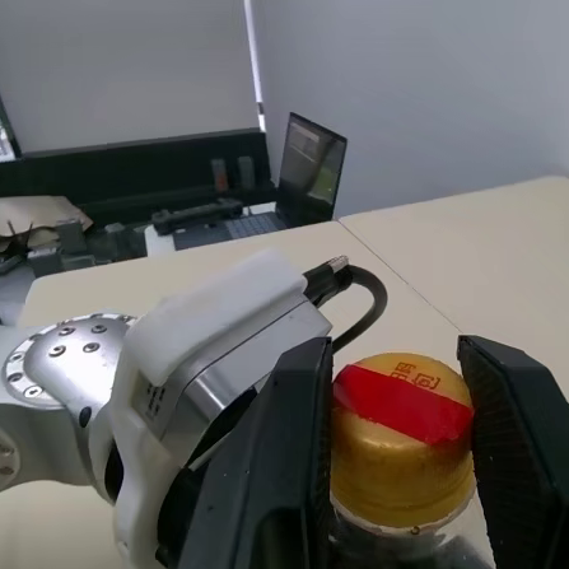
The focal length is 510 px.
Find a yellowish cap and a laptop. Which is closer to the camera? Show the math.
Yellowish cap: pixel (404, 407), depth ≈ 8.7 cm
Laptop: pixel (313, 158), depth ≈ 88.6 cm
Compare the depths: 8.7 < 88.6
Answer: yellowish cap
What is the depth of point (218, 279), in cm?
11.8
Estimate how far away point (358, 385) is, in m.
0.091
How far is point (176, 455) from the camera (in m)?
0.121
